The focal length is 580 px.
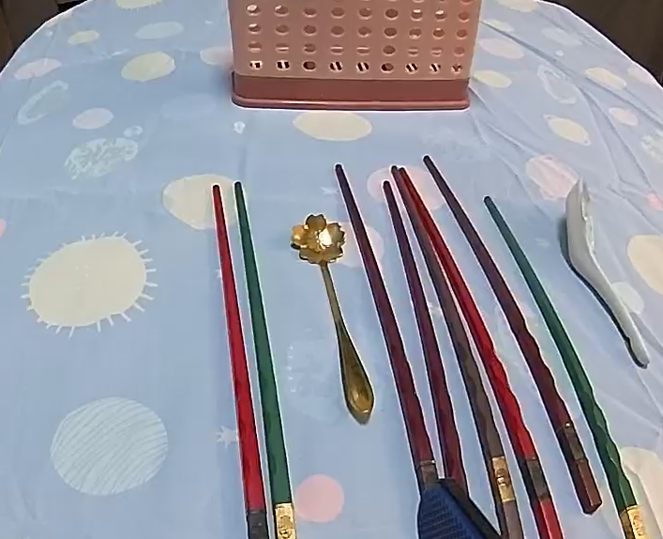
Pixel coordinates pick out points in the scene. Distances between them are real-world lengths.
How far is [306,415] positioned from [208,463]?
0.147 ft

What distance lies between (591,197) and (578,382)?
6.28 inches

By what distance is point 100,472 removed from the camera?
0.664 ft

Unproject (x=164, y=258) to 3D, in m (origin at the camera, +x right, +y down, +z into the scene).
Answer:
(-0.086, -0.006, 0.290)

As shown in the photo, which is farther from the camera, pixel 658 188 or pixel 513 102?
pixel 513 102

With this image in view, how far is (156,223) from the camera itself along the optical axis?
0.309 metres

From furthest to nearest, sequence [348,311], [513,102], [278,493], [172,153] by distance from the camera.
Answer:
[513,102] > [172,153] > [348,311] > [278,493]

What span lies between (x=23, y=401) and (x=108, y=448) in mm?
48

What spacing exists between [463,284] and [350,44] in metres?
0.195

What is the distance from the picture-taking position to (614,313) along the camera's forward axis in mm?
288

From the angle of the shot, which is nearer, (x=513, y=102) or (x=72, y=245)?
(x=72, y=245)

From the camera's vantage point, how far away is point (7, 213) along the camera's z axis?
311mm

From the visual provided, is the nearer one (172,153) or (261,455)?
(261,455)

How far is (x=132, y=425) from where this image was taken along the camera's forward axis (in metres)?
0.219

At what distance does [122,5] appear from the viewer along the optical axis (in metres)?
0.567

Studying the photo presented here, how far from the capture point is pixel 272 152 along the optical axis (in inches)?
14.36

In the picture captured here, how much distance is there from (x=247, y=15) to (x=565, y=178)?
241 mm

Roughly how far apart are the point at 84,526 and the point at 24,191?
23.1cm

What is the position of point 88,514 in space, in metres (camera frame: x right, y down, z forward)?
(-0.088, 0.092, 0.189)

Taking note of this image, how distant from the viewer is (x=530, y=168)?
376 millimetres

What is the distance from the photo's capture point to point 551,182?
368 millimetres

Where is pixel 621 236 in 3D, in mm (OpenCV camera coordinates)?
(188, -24, 337)

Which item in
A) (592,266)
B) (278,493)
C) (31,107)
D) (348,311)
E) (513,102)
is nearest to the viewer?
(278,493)
